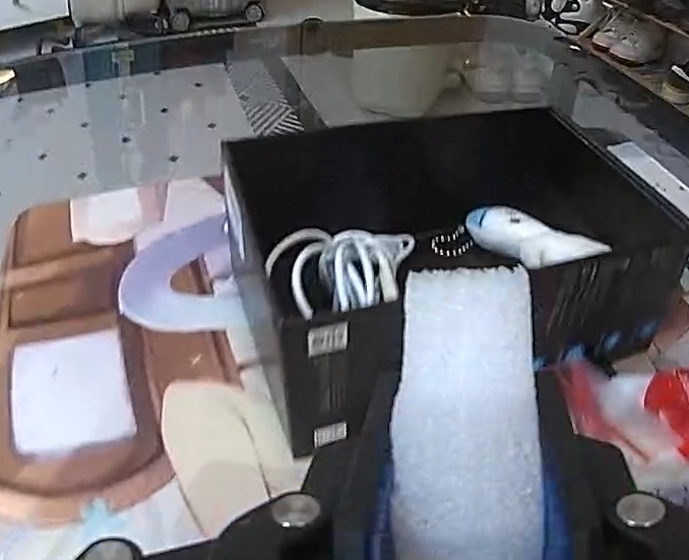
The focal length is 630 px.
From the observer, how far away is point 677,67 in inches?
59.14

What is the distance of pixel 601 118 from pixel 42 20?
1.791 metres

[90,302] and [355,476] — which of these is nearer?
[355,476]

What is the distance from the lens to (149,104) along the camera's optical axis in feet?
1.594

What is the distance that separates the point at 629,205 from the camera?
0.864 ft

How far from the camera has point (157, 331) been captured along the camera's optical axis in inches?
11.11

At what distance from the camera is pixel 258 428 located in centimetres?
24.5

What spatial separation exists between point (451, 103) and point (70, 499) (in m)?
0.423

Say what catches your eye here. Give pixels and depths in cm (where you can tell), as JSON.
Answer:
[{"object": "coiled white cable", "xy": [340, 271]}, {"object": "white foam strip", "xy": [471, 531], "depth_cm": 9.2}, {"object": "small white plush toy", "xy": [537, 241], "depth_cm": 28.8}, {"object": "printed mat", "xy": [89, 368], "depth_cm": 26.3}, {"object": "black box", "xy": [313, 368], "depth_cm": 20.0}]

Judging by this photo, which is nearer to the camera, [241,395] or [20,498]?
[20,498]

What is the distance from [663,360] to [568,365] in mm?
63

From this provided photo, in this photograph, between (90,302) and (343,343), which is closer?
(343,343)

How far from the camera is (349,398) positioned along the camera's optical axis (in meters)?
0.216

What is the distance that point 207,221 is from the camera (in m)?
0.347

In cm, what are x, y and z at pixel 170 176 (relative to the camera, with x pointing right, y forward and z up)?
(-11.8, 40.2, 6.6)

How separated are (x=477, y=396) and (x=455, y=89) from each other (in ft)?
1.544

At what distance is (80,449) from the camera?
231 mm

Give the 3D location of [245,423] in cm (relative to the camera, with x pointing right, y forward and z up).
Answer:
(-4.1, 24.7, -5.8)
